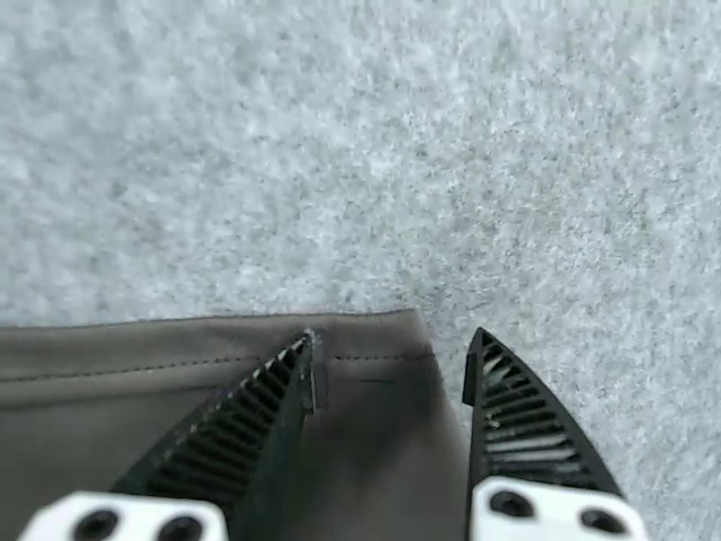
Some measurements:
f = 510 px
**Question:** Distance of the spot at (683, 178) from the lens? No need to be exact.
**Answer:** about 156 mm

**Question:** What's the camera-distance offset of the spot at (596, 351) beyond the spot at (184, 374)? No need to be exact.
**Answer:** about 36 mm

**Question:** How far is the spot at (670, 20) away from the spot at (661, 132)? No need to be exact.
**Answer:** about 30 mm

